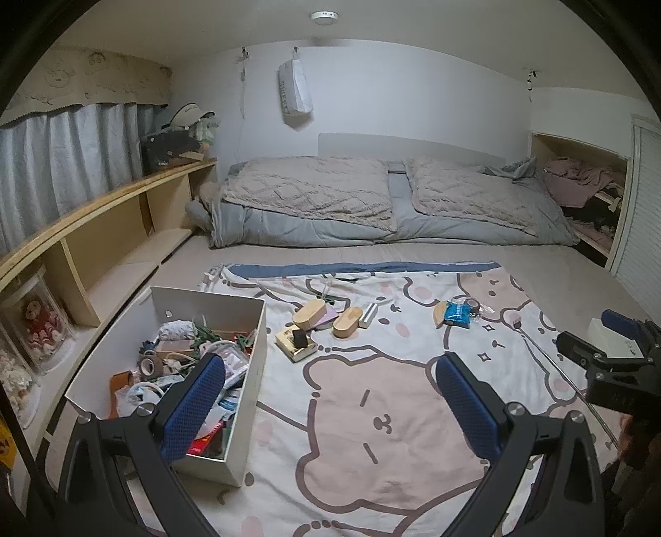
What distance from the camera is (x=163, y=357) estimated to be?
1.206 feet

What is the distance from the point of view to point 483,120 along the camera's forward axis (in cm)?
106.8

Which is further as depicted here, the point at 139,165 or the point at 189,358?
the point at 139,165

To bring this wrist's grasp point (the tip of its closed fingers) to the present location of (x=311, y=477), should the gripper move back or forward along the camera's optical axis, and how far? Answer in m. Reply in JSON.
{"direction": "forward", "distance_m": 0.136}

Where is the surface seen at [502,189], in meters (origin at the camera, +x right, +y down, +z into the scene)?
(0.883, -0.480, 1.008)

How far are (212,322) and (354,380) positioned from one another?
0.974ft

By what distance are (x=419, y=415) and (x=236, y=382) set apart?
0.288 metres

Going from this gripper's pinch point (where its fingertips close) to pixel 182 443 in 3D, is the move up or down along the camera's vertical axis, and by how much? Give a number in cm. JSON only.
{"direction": "down", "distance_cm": 2.1}

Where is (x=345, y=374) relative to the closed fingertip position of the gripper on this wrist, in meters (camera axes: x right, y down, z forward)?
(0.031, 0.128, 0.310)

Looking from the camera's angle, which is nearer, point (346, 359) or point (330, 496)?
point (330, 496)

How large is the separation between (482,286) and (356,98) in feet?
3.496

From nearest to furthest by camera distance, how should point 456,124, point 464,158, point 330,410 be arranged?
1. point 330,410
2. point 456,124
3. point 464,158

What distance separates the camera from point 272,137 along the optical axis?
3.733 ft

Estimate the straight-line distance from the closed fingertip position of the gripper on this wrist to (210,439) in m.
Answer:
0.240

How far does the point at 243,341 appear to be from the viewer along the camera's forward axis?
409 mm

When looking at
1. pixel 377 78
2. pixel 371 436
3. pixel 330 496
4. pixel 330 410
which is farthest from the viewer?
pixel 377 78

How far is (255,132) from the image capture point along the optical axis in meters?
1.115

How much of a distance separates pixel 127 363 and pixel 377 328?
521 millimetres

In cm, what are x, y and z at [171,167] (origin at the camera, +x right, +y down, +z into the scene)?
(-75.5, -56.0, 96.2)

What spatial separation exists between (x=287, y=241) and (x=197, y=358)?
613 mm

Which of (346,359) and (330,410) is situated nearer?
(330,410)

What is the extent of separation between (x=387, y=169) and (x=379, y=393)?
1082 millimetres

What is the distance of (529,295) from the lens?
2.056 feet

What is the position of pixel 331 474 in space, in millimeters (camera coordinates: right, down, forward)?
(4, 255, 273)

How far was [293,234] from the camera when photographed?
0.919m

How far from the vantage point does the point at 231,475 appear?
216 millimetres

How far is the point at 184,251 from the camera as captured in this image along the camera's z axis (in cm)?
87.1
